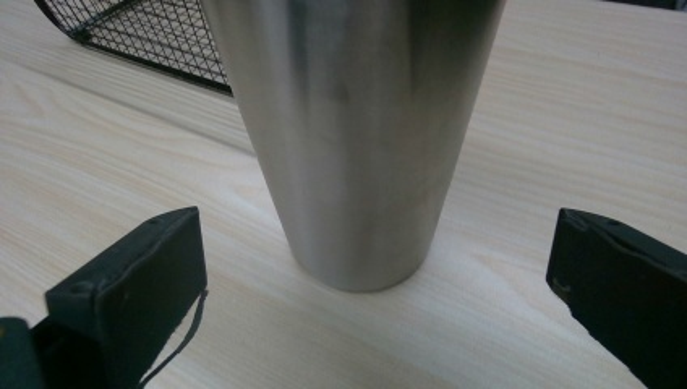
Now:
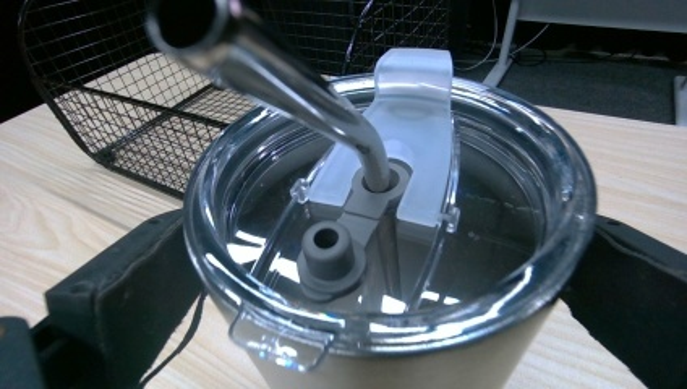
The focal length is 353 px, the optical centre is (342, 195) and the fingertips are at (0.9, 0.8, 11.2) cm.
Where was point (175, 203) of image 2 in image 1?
[160, 77]
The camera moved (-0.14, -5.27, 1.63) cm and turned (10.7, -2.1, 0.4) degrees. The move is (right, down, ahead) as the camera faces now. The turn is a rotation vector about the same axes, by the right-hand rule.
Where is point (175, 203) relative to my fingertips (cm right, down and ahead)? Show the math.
Match in image 1: (160, 77)
Lens distortion: small
Corrected for the turn = (160, 77) rotated by (-10.7, 2.1, -0.4) degrees = (183, 149)
Disparity in y = 149 - 203 = -54 px
Pixels from centre = 149 - 195 = -46 px
Depth = (focal length * move down - pixels from centre * move ahead) / disparity = (353 * (-5.27) - (-46) * 1.63) / (-54) = (-1860.31 - (-74.98)) / (-54) = -1785.33 / (-54) = 33.1 cm
Right of the camera = (x - centre x) * depth / focal length = (175 - 342) * 33.1 / 353 = -15.7 cm
Down from the camera = (y - centre y) * depth / focal length = (203 - 195) * 33.1 / 353 = 0.8 cm
From the fingertips = (right, down, depth) - fingertips = (-15.7, 0.8, 33.1) - (0.9, 0.8, 11.2) = (-16.6, 0.0, 21.9) cm
Is that point where the fingertips would close? no
